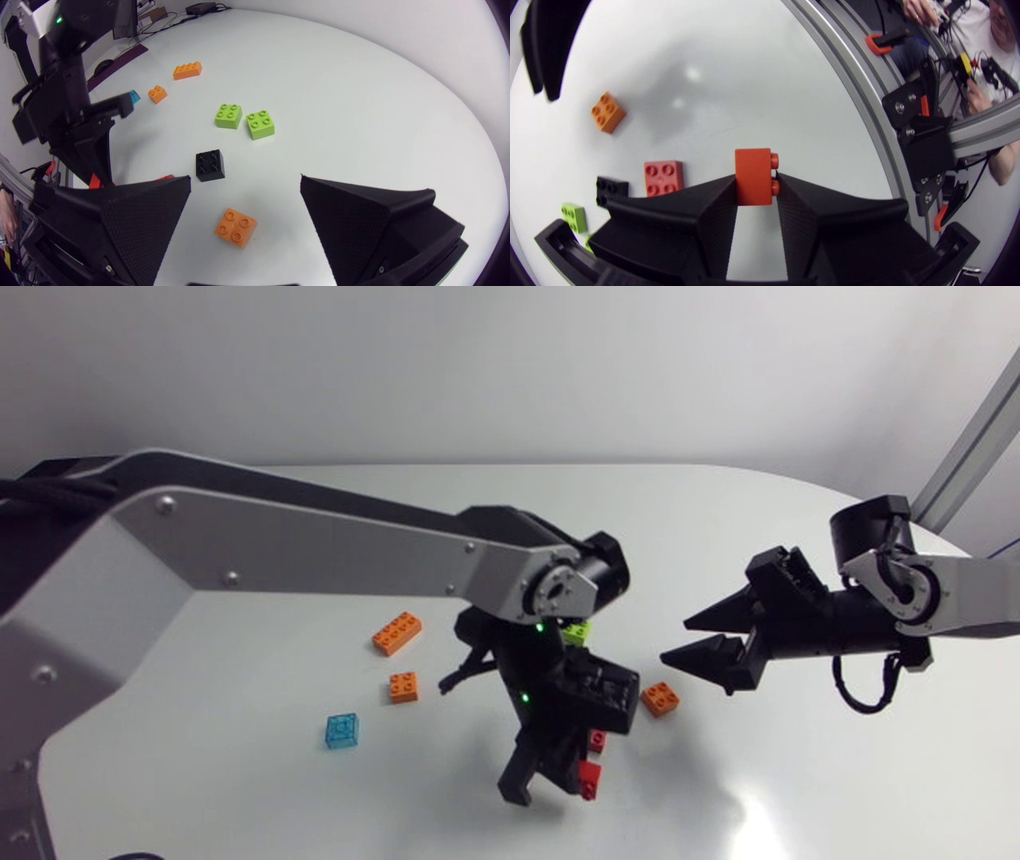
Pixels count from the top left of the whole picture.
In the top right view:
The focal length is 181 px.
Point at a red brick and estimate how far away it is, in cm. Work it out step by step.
Location: (754, 176)
Opposite edges: (756, 147), (757, 205)
Size in pixels = sqrt((757 - 756)**2 + (205 - 147)**2) = 58 px
Real size ~ 3.6 cm
Distance = focal length * real size / size in pixels = 181 * 3.6 / 58 = 11.2 cm
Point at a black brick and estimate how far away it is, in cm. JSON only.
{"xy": [611, 189], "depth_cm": 12.0}
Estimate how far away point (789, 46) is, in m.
0.20
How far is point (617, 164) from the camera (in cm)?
14.5
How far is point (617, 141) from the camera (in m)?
0.15
